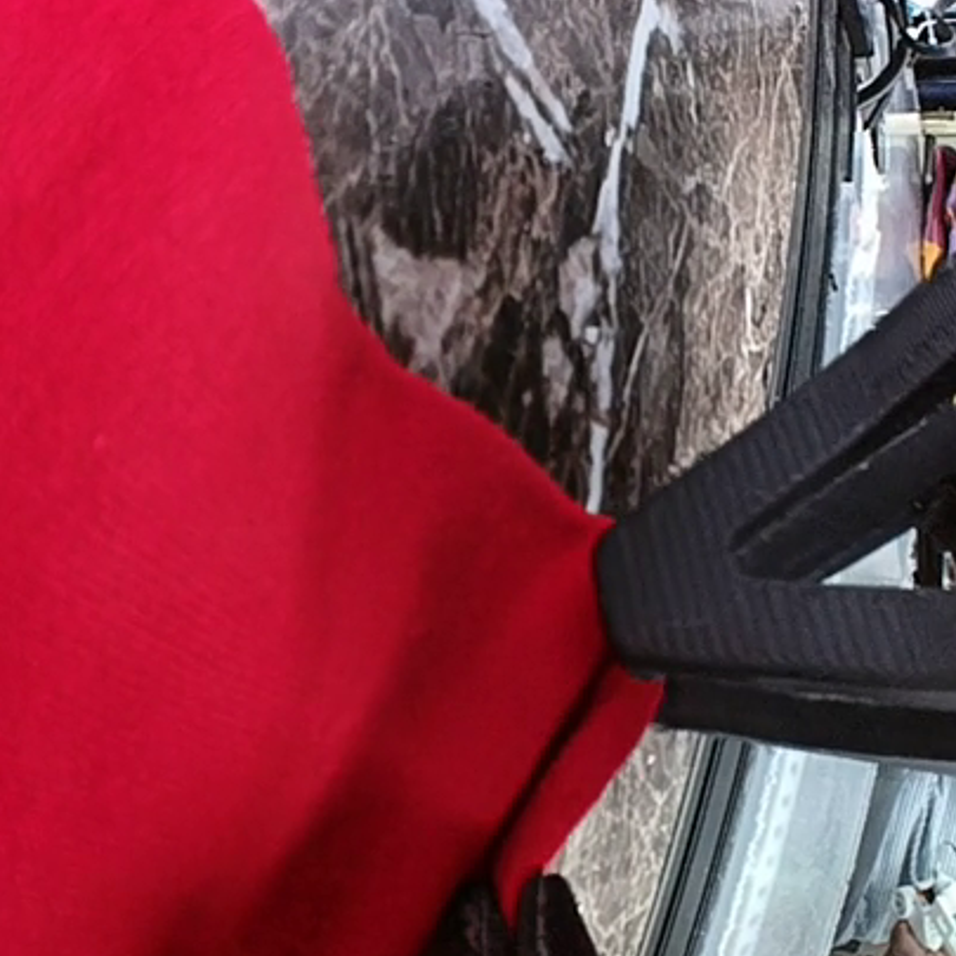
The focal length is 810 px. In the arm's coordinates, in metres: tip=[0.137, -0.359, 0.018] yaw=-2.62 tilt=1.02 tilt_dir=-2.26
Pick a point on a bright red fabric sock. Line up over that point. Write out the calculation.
Bright red fabric sock: pixel (178, 636)
Where the gripper would land: (509, 902)
Gap right in the image: about -0.043 m
Gap up in the image: about 0.046 m
Image right, in the arm's axes = (cos(yaw), sin(yaw)) = (cos(-2.62), sin(-2.62)) = (-0.867, -0.498)
Image up, in the arm's axes = (-sin(yaw), cos(yaw)) = (0.498, -0.867)
Move = gap right * image right + gap up * image up = -0.043 * (-0.867, -0.498) + 0.046 * (0.498, -0.867) = (0.060, -0.018) m
Target = tip + move = (0.137, -0.359) + (0.060, -0.018) = (0.197, -0.377) m
Distance to move = sqrt(0.060^2 + (-0.018)^2) = 0.063 m
Lined up before moving (within 0.02 m)? 0.063 >= 0.02, so no
